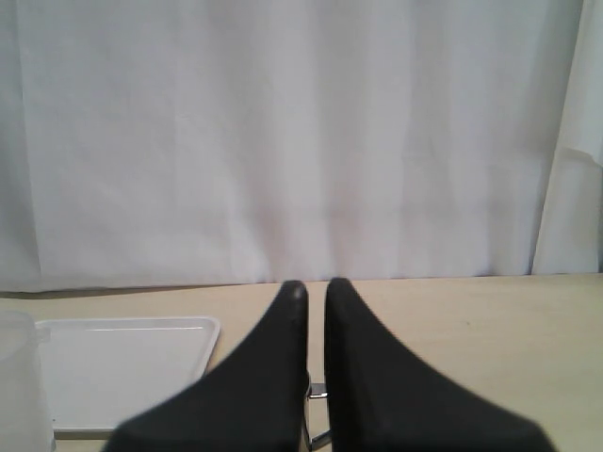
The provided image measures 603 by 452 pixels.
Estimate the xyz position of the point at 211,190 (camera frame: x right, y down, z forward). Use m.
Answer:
(-0.127, -0.024, 0.663)

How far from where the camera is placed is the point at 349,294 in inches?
4.22

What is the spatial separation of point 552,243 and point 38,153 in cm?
75.3

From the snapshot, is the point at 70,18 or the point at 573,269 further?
the point at 573,269

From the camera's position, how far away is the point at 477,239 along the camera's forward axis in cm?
71.2

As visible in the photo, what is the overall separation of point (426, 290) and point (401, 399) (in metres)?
0.650

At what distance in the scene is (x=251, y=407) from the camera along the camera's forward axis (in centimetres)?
6.1

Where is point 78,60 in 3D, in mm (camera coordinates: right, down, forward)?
(-283, -187, 598)

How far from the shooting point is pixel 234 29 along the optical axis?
59.6 cm

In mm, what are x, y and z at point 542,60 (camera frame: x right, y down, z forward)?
(327, -198, 634)

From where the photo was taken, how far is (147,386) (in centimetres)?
48.9

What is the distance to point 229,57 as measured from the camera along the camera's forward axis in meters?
0.607

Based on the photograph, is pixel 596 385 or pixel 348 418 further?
pixel 596 385

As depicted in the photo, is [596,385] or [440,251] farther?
[440,251]

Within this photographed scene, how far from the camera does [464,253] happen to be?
719 mm

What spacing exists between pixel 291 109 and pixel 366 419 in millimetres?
598

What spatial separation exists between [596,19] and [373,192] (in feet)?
1.183

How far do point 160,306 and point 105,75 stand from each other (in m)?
0.319

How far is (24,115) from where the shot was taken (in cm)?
61.5

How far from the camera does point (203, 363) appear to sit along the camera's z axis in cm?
52.0

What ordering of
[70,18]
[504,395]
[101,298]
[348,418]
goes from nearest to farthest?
[348,418], [504,395], [70,18], [101,298]

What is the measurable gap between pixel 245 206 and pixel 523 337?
1.299 ft

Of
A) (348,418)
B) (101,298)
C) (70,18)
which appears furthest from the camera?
(101,298)
